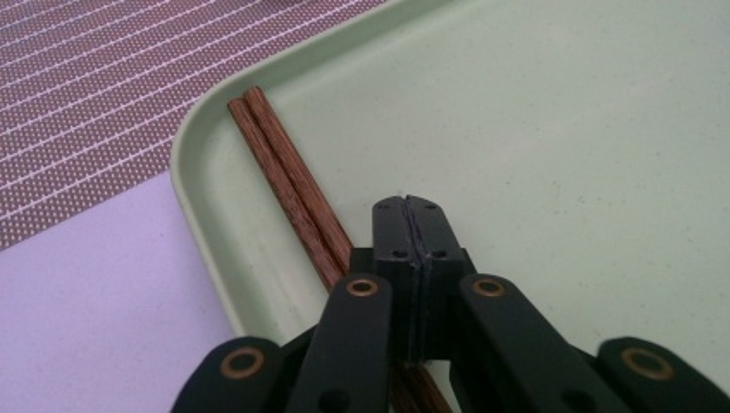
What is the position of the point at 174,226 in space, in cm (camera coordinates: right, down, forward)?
(-6.3, 0.6, 12.4)

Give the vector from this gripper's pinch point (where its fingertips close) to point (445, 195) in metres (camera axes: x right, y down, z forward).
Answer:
(0.016, -0.011, 0.009)

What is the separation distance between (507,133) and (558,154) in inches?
0.73

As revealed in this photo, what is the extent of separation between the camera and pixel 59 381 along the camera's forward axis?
10.5 centimetres

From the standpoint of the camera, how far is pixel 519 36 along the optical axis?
150 mm

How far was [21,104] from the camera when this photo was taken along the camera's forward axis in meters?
0.149

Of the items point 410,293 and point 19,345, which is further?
point 19,345

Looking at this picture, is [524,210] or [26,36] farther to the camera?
[26,36]

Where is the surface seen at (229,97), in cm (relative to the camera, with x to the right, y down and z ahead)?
(-4.9, -3.9, 13.3)

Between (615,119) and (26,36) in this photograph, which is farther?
(26,36)

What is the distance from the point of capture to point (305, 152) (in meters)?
0.131

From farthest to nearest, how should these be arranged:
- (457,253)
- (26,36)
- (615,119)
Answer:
(26,36) > (615,119) > (457,253)

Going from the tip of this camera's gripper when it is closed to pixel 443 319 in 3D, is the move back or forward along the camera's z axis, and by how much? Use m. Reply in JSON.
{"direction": "back", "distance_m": 0.036}

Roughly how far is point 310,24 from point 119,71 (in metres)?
0.082

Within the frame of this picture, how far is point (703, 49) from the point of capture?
144 mm

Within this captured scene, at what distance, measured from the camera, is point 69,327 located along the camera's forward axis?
11.1cm

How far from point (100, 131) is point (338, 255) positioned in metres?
0.107

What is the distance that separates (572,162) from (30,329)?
0.179 meters

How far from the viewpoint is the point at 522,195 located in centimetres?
12.1

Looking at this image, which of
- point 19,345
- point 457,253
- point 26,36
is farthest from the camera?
point 26,36

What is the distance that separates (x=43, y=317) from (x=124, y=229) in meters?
0.033

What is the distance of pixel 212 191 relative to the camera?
0.125 meters

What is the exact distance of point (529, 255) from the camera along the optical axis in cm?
11.3

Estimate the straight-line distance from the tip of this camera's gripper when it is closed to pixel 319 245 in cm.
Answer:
2.4

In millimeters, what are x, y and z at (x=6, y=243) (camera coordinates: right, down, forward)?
(-120, 12, 123)

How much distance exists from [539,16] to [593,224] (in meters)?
0.093

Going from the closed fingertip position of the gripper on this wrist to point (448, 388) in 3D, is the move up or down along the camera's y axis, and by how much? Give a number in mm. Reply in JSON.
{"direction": "down", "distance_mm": 33}
